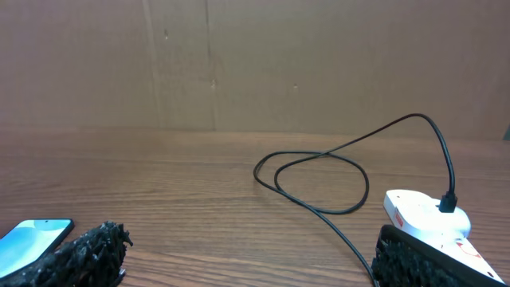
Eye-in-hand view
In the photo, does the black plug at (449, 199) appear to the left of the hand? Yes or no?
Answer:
No.
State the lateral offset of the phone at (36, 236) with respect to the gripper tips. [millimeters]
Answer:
280 mm left.
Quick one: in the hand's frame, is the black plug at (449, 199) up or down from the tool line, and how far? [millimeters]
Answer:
100 mm down.
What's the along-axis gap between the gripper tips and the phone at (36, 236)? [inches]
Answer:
Around 6.9 in.
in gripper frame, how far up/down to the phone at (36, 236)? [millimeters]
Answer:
175 mm down.
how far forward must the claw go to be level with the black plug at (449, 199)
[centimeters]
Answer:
Around 15.7 cm.
